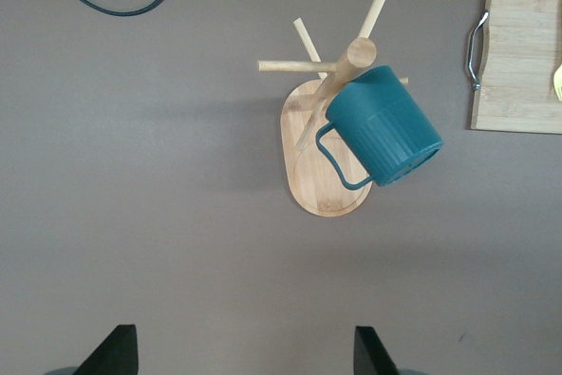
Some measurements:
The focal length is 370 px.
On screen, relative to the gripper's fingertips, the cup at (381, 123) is higher.
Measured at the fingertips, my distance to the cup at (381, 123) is 10 in.
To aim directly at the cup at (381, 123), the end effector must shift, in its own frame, up.
